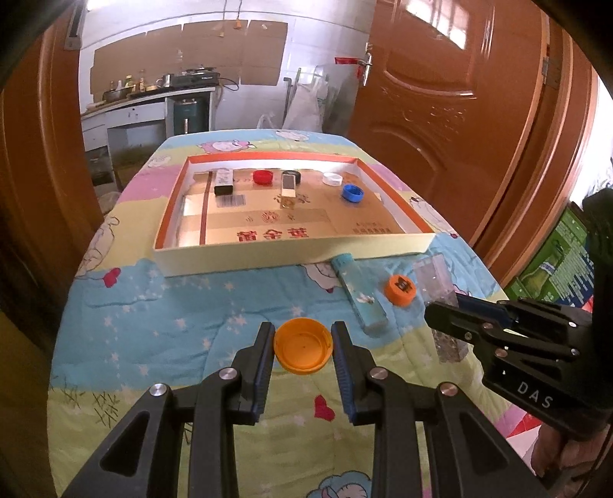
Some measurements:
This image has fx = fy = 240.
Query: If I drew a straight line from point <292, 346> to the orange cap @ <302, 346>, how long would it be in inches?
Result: 0.2 in
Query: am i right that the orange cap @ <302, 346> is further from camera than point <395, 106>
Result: no
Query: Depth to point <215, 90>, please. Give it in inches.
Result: 46.0 in
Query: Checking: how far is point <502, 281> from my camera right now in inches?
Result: 18.9 in
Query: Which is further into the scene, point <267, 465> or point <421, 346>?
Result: point <421, 346>
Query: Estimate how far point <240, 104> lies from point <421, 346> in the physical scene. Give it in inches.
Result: 83.9 in
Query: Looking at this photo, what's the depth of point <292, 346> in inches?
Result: 4.6 in
